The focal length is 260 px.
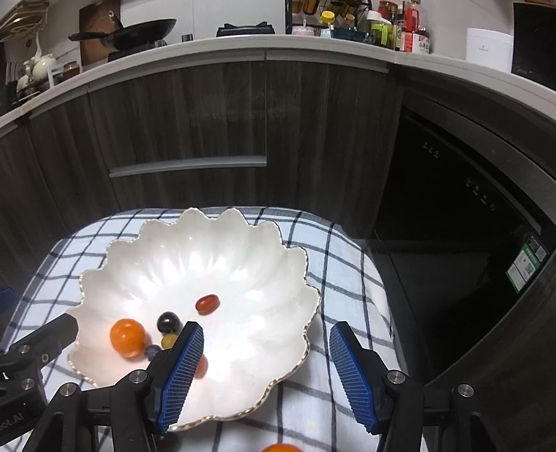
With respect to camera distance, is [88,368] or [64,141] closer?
[88,368]

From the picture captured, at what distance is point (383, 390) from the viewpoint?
6.8cm

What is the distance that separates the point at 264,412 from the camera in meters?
0.20

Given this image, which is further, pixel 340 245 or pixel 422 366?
pixel 422 366

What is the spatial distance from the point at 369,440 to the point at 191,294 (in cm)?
27.0

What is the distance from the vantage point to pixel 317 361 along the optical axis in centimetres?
24.0

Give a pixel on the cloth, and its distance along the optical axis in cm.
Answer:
[346, 261], 36.2 cm

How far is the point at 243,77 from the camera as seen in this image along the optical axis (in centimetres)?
64.3

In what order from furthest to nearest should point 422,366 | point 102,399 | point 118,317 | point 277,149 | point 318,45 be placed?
point 277,149 > point 318,45 > point 422,366 > point 118,317 > point 102,399

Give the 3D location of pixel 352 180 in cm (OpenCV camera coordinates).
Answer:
(25.5, -16.2, 85.2)

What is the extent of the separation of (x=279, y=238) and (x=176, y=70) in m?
0.63

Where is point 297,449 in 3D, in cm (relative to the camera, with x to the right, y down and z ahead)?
(1.9, 18.3, 15.2)

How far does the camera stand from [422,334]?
1.784 feet

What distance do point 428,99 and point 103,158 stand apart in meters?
1.03

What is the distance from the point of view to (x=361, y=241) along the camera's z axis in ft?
3.30

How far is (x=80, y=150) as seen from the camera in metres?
0.72

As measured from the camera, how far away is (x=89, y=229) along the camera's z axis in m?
0.42

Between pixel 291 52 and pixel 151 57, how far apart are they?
1.288ft
